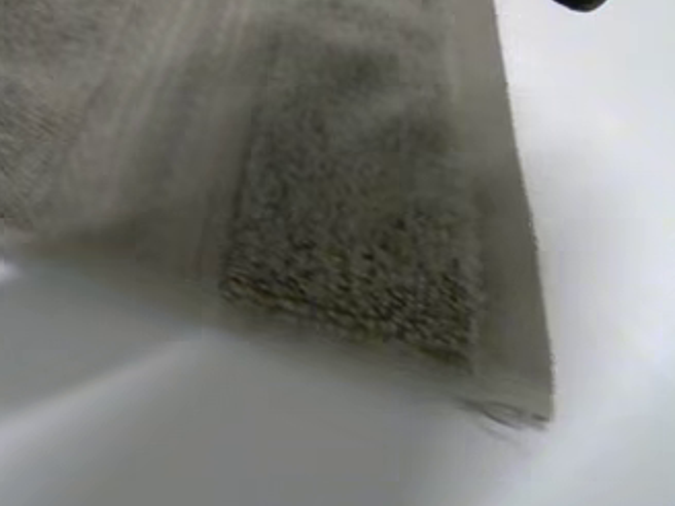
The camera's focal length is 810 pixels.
Prompt: Depth order question: does the spot at pixel <190, 15> come after the spot at pixel <116, 428> going away from the camera? Return a boolean.
Response: True

Prompt: Estimate the camera's range to the spot at pixel <145, 375>. Answer in meters. Digits only.
Response: 0.149

Prompt: Give me the depth of the spot at pixel <517, 484>. Answer in meters. Digits only.
Response: 0.170

Prompt: Along the viewing direction, how far away is the spot at pixel <15, 338>, in meters? Digits only.
Response: 0.143

Prompt: What is the distance between the camera and the spot at pixel <40, 414>, in meters? Digits only.
Response: 0.138

Prompt: I'd like the distance from the camera to the spot at pixel <165, 496>. Answer in meters. Digits only.
Response: 0.140

